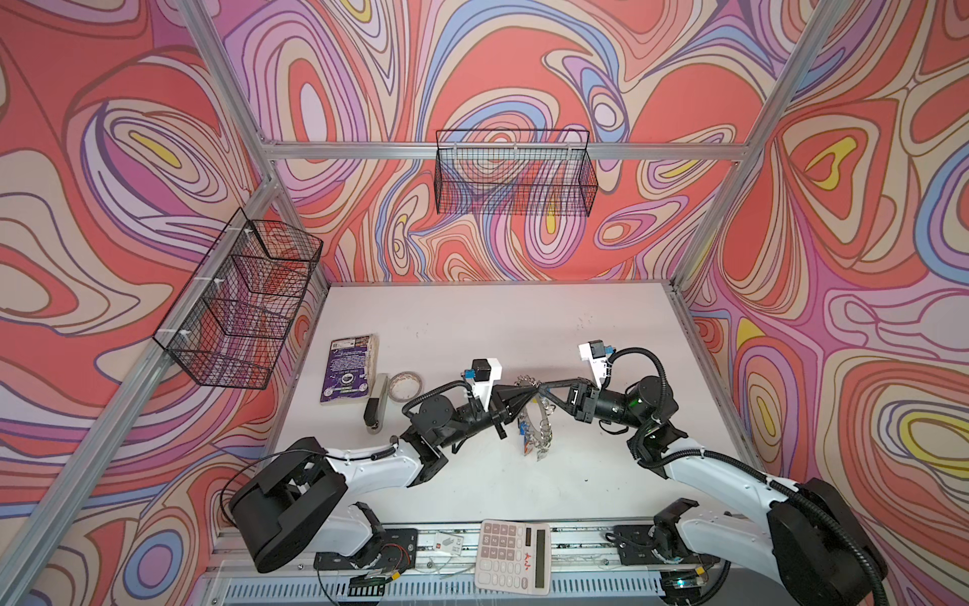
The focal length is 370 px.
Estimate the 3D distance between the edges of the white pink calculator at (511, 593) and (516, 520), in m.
0.12
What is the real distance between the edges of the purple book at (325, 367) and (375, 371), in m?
0.14
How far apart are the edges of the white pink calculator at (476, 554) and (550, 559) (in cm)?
14.6
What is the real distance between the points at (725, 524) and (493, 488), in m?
0.45
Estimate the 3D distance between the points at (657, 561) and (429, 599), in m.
0.45
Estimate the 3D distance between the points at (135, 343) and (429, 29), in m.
0.80
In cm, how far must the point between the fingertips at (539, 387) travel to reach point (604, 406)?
12.3
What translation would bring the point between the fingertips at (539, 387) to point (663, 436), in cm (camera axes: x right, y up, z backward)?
20.8, -7.4, 6.5
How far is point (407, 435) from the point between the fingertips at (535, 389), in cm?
25.0
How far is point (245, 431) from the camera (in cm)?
86.6
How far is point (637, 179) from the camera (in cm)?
102.2
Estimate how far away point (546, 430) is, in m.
0.70
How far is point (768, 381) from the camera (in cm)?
88.6
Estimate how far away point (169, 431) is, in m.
0.65
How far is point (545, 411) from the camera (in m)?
0.69
